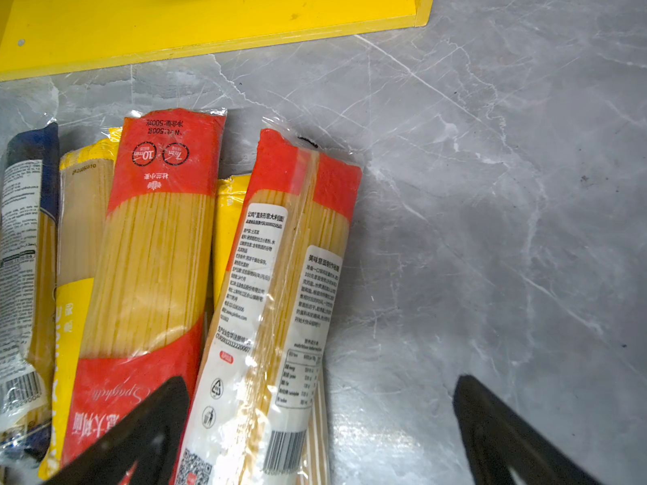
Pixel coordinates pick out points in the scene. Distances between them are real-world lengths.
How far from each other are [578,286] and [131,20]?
49.4 cm

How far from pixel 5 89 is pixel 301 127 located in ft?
1.243

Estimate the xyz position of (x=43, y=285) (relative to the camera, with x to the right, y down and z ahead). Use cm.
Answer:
(-23.6, 3.4, 22.5)

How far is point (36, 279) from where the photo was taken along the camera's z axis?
0.221 m

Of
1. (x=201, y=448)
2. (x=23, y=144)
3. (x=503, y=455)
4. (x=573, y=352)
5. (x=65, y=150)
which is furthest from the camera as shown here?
(x=65, y=150)

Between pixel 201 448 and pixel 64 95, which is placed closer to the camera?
pixel 201 448

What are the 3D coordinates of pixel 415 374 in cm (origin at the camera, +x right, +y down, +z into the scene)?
(6.9, 9.3, 20.9)

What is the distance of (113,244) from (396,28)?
31.0cm

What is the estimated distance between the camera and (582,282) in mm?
205

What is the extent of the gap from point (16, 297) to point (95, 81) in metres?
0.235

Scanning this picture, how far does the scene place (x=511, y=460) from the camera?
70mm

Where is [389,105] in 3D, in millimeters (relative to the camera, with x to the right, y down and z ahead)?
(61, -120, 251)

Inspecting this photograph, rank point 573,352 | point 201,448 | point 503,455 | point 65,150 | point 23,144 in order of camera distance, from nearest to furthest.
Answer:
point 503,455, point 201,448, point 573,352, point 23,144, point 65,150

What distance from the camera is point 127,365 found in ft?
0.583

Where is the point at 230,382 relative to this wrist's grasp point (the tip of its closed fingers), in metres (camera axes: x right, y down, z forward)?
(-0.054, 0.033, 0.072)

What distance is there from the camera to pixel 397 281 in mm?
223

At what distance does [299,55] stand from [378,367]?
0.285m

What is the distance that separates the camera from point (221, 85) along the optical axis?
0.279 m

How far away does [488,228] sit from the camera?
0.723 ft

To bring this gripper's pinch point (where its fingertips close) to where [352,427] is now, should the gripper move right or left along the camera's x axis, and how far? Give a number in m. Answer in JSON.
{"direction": "right", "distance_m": 0.024}

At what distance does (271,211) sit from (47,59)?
1.167 ft

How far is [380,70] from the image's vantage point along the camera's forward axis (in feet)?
0.845

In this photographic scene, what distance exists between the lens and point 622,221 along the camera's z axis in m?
0.208

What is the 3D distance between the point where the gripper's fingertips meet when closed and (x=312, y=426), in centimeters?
11.6

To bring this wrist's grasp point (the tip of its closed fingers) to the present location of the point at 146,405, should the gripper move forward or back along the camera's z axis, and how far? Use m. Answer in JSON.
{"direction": "back", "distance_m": 0.021}

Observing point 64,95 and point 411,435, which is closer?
point 411,435

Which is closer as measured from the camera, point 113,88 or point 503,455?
point 503,455
